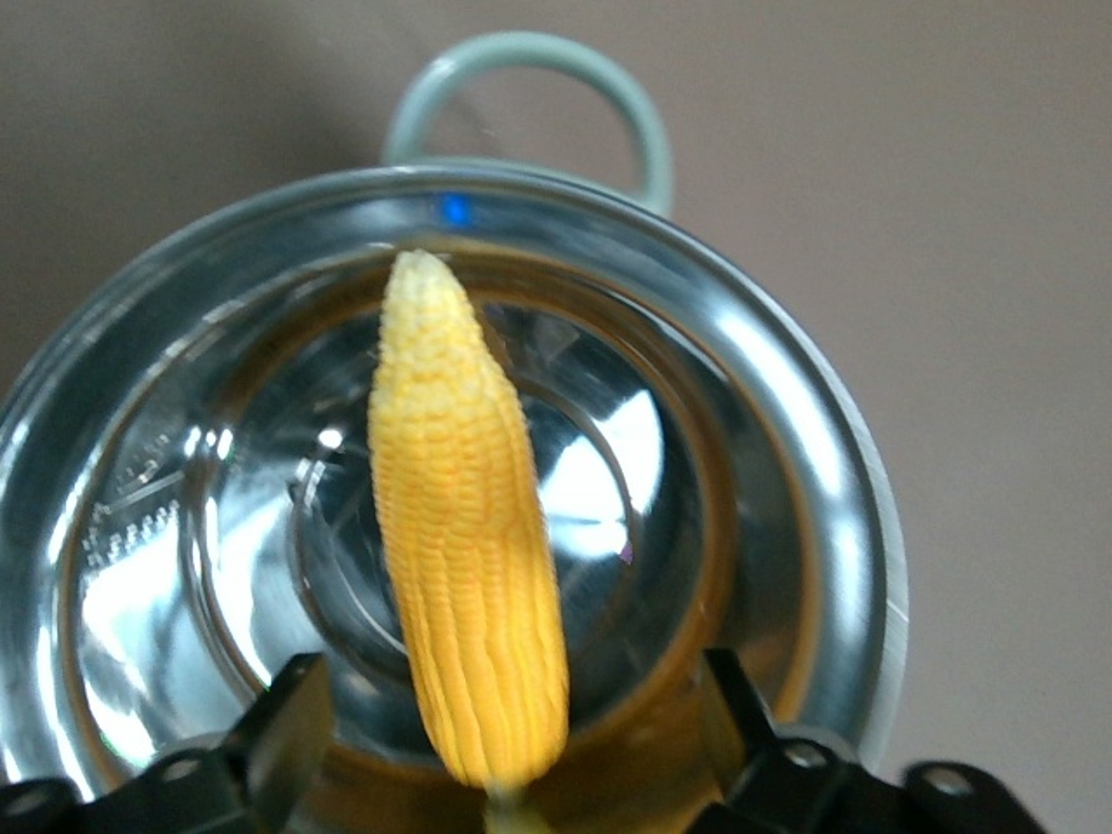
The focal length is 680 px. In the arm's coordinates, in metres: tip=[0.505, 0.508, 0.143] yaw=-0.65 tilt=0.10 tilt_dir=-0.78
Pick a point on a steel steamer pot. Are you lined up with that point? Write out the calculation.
Steel steamer pot: at (191, 542)
Where the gripper would land: (513, 640)
Offset right in the image: about -0.097 m
Offset up in the image: about 0.018 m
Image right, in the arm's axes = (cos(yaw), sin(yaw)) = (cos(-0.65), sin(-0.65)) = (0.796, -0.605)
Image up, in the arm's axes = (-sin(yaw), cos(yaw)) = (0.605, 0.796)
Move = offset right * image right + offset up * image up = -0.097 * (0.796, -0.605) + 0.018 * (0.605, 0.796) = (-0.066, 0.073) m
Target = tip + move = (0.505, 0.508) + (-0.066, 0.073) = (0.439, 0.581) m
Distance to move = sqrt((-0.066)^2 + 0.073^2) = 0.098 m
Lined up (within 0.02 m)? 0.098 >= 0.02, so no
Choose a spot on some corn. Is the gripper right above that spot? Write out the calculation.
Corn: at (469, 560)
Where the gripper would land: (513, 640)
Offset right in the image: about -0.010 m
Offset up in the image: about 0.024 m
Image right, in the arm's axes = (cos(yaw), sin(yaw)) = (cos(-0.65), sin(-0.65)) = (0.796, -0.605)
Image up, in the arm's axes = (-sin(yaw), cos(yaw)) = (0.605, 0.796)
Move = offset right * image right + offset up * image up = -0.010 * (0.796, -0.605) + 0.024 * (0.605, 0.796) = (0.007, 0.025) m
Target = tip + move = (0.505, 0.508) + (0.007, 0.025) = (0.512, 0.533) m
Distance to move = sqrt(0.007^2 + 0.025^2) = 0.026 m
Lined up (within 0.02 m)? 0.026 >= 0.02, so no
